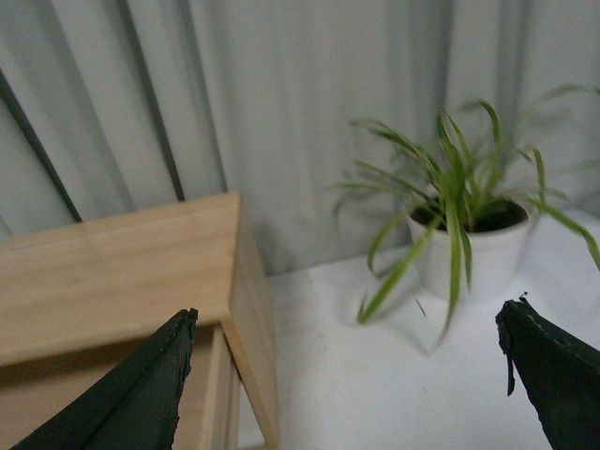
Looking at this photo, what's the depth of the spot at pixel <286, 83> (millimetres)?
It's roughly 513 millimetres from the lens.

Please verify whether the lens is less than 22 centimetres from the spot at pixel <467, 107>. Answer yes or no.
no

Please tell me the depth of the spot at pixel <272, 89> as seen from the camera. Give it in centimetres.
Around 51.6 centimetres.

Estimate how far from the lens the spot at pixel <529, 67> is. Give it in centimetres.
52.2 centimetres or so.

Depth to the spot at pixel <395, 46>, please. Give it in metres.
The depth is 0.502 metres.

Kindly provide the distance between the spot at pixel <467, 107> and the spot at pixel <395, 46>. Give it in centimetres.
Approximately 13.8 centimetres.

